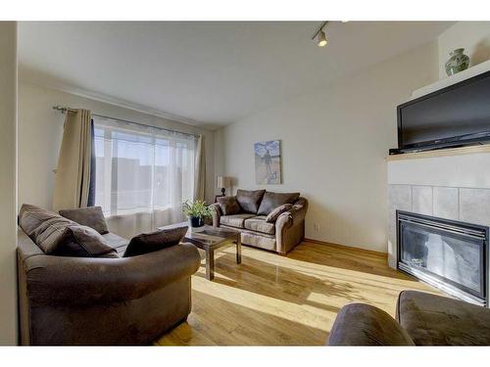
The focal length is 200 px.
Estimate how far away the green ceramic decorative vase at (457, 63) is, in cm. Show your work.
Opposite edges: (444, 68), (469, 58)
Physical size ≈ 27.9 cm
Size in the image = sqrt((469 - 444)^2 + (68 - 58)^2) = 27 px
Distance from the camera = focal length * physical size / size in the image = 200 * 27.9 / 27 = 206.7 cm
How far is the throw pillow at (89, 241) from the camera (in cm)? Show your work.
Opposite edges: (55, 250), (117, 253)
Physical size ≈ 37.7 cm
Size in the image = sqrt((117 - 55)^2 + (253 - 250)^2) = 62 px
Distance from the camera = focal length * physical size / size in the image = 200 * 37.7 / 62 = 121.6 cm
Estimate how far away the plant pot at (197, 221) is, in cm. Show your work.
Opposite edges: (188, 220), (204, 220)
Physical size ≈ 22.1 cm
Size in the image = 204 - 188 = 16 px
Distance from the camera = focal length * physical size / size in the image = 200 * 22.1 / 16 = 276.2 cm
